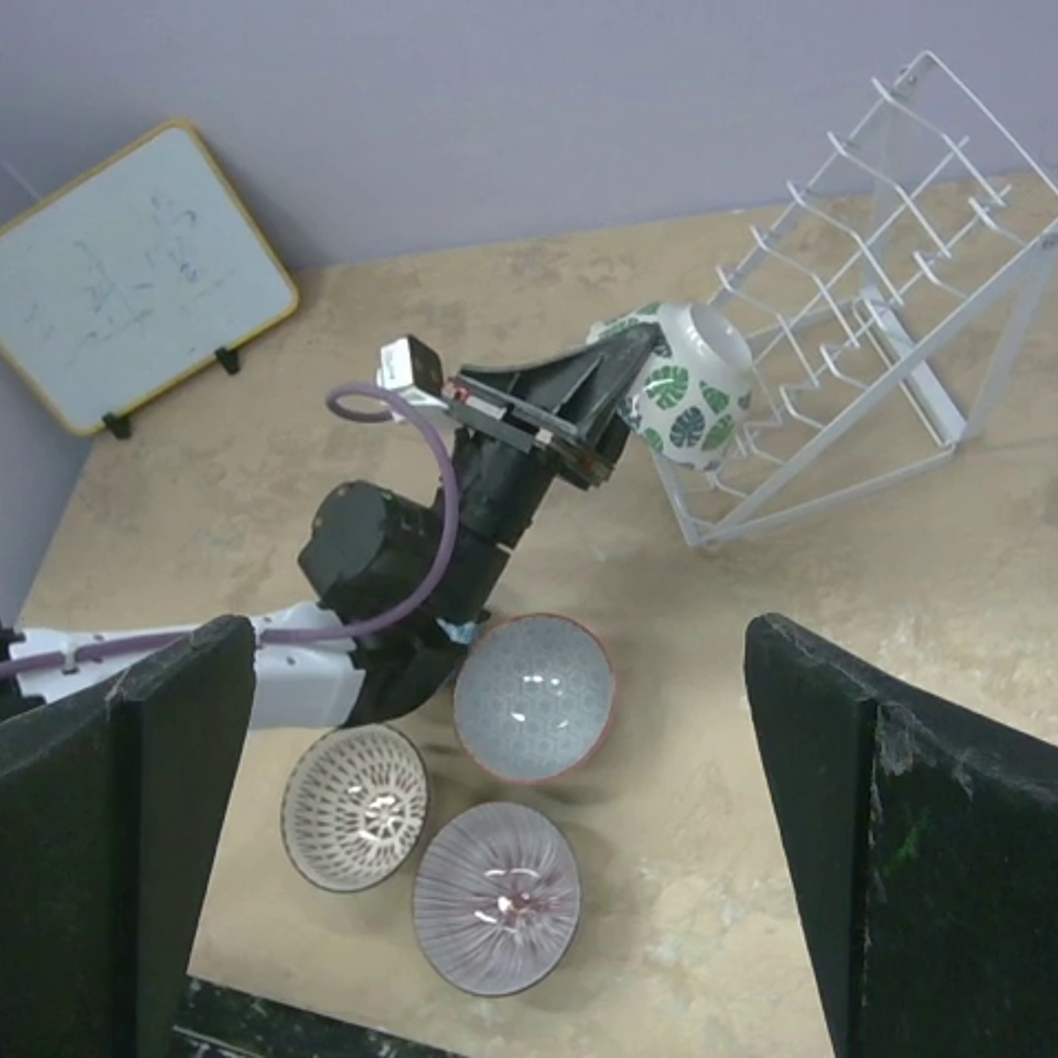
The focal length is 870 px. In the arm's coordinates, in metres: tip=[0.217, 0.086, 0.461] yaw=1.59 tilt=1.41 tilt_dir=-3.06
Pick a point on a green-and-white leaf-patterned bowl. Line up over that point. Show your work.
Green-and-white leaf-patterned bowl: pixel (688, 402)
Where the gripper would land: (780, 904)
Gap right in the image ≈ 0.004 m
Gap up in the image ≈ 0.253 m
Image right, in the arm's axes = (cos(yaw), sin(yaw)) = (cos(1.59), sin(1.59)) = (-0.019, 1.000)
Image up, in the arm's axes = (-sin(yaw), cos(yaw)) = (-1.000, -0.019)
Move = gap right × image right + gap up × image up = 0.004 × (-0.019, 1.000) + 0.253 × (-1.000, -0.019) = (-0.253, -0.001) m
New position = tip + move = (0.217, 0.086) + (-0.253, -0.001) = (-0.036, 0.085) m
Length of the move = √((-0.253)² + (-0.001)²) = 0.253 m
Lined up already (within 0.02 m)? 0.253 ≥ 0.02, so no
